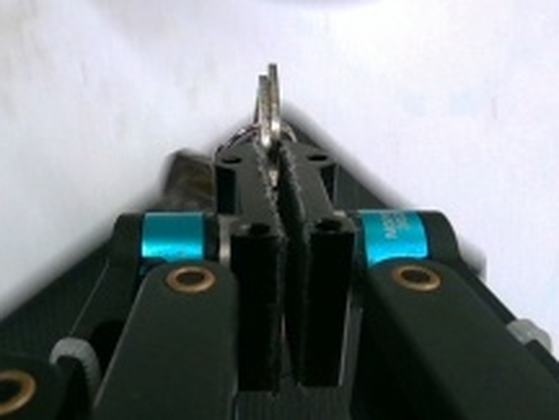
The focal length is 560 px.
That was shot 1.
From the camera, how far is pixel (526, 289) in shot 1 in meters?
Pixel (526, 289) in shot 1 sits about 0.211 metres away.
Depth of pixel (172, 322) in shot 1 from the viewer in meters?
That's 0.067 metres.
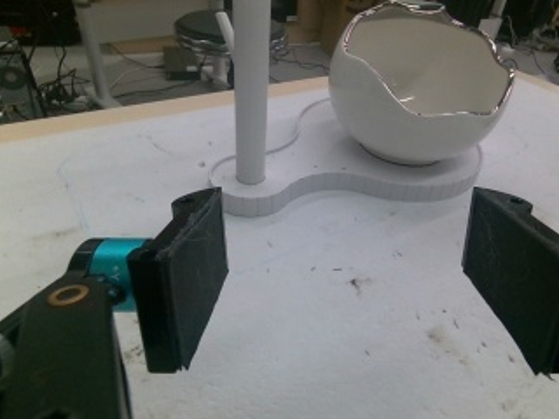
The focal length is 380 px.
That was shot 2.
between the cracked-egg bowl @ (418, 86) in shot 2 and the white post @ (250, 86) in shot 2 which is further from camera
The cracked-egg bowl is the farther one.
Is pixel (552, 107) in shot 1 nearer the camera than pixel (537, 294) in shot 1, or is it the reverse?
Pixel (537, 294) in shot 1 is in front.
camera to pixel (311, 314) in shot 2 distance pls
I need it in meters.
Looks like 0.201 metres.
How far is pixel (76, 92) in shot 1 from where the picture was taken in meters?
Roughly 0.215 metres.
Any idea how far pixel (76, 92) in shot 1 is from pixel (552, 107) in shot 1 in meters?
approx 0.216 metres
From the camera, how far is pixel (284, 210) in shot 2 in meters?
0.269 metres.
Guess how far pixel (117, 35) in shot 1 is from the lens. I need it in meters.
0.238 metres, roughly.
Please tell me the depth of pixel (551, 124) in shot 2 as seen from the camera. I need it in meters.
Depth: 0.421 metres.
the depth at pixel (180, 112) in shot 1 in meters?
Depth: 0.221 metres.
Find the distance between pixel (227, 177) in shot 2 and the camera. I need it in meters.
It's roughly 0.273 metres from the lens.
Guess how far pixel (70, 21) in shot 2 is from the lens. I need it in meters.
2.230 metres from the camera.
